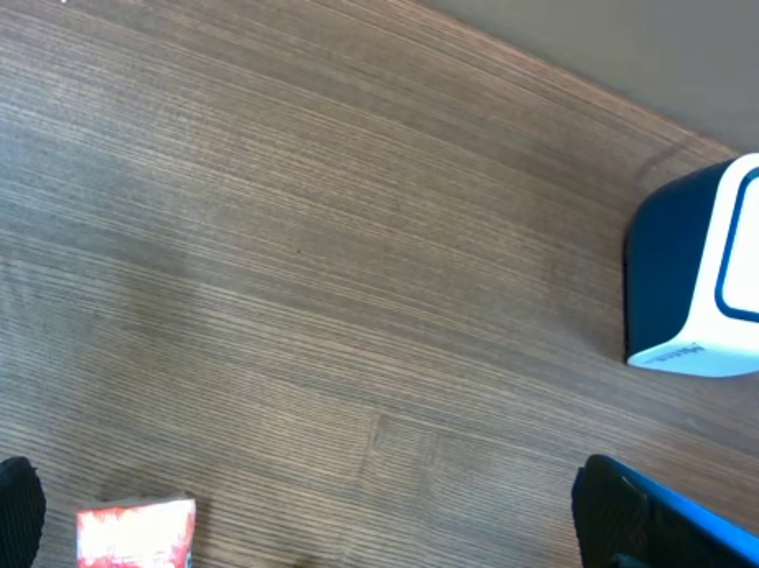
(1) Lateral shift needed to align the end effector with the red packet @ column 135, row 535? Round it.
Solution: Roughly 8 cm to the left for the red packet @ column 135, row 535.
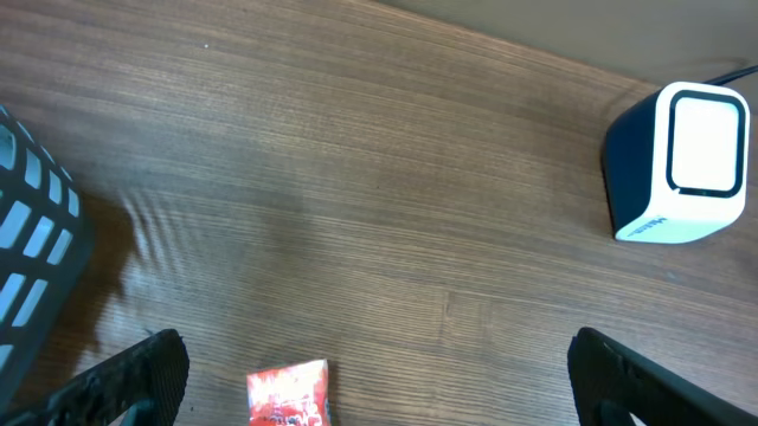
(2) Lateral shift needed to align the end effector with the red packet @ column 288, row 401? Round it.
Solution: Roughly 6 cm to the left for the red packet @ column 288, row 401.
